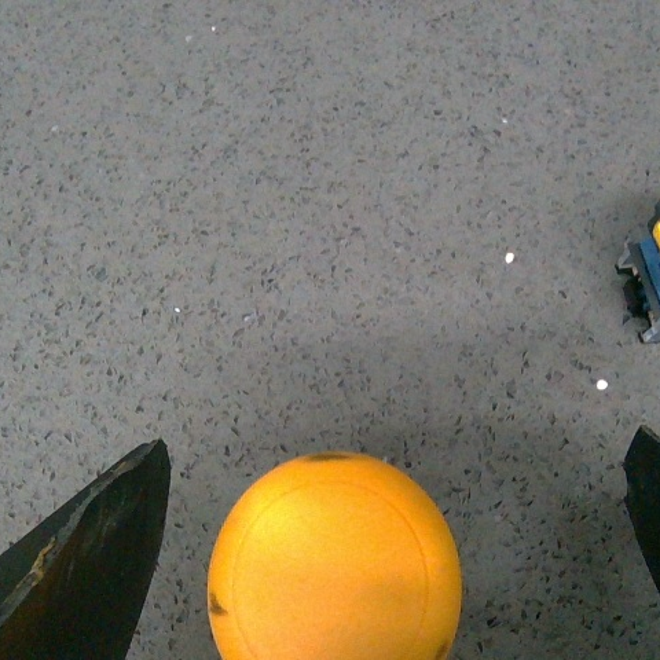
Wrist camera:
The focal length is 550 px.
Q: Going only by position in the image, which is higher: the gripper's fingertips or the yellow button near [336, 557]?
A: the gripper's fingertips
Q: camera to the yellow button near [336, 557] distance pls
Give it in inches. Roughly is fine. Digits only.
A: 3
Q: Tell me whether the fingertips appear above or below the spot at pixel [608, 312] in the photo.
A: below
